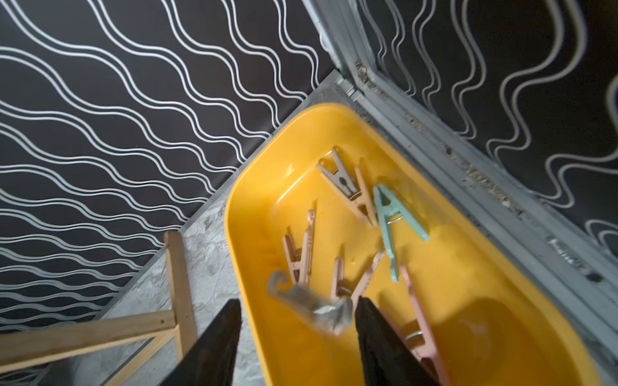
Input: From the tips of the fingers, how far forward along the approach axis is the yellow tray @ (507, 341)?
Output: Along where the gripper points, the separation between its tips and the yellow tray @ (507, 341) is 2.2 cm.
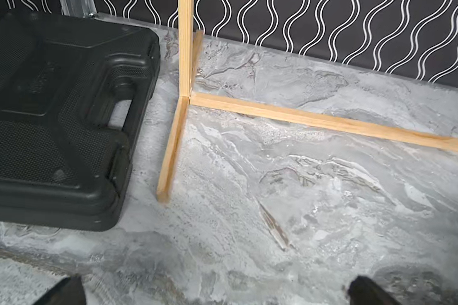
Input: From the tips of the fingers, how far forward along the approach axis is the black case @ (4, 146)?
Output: Along where the gripper points, the separation between its tips and the black case @ (4, 146) is 13.5 cm.
